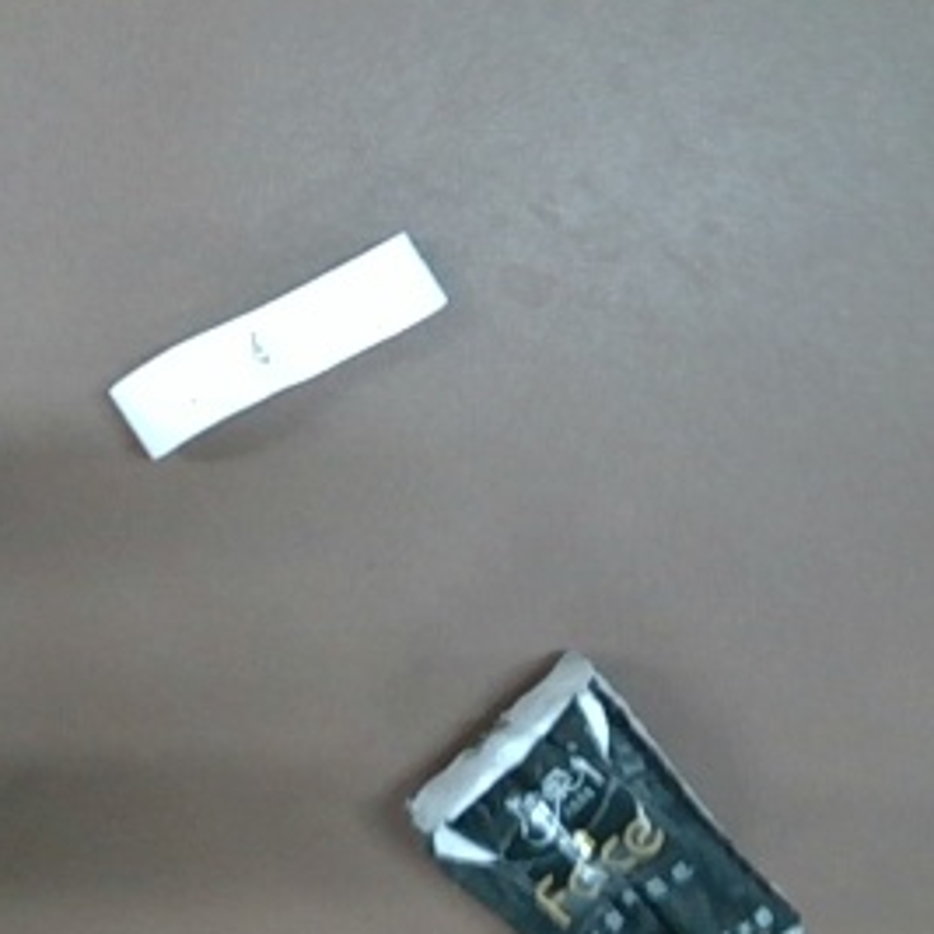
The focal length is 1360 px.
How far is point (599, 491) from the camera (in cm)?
30.4
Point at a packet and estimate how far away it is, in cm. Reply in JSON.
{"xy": [606, 851], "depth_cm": 28.1}
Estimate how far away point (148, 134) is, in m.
0.292
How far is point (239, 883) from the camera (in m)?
0.322
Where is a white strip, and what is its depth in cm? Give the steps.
Location: (278, 348)
Endpoints: (127, 424), (428, 266)
Apparent size = √((428 − 127)² + (424 − 266)²) = 340 px
Actual size ≈ 7.3 cm
Distance from the camera = focal length × actual size / apparent size = 1360 × 7.3 / 340 = 29.2 cm
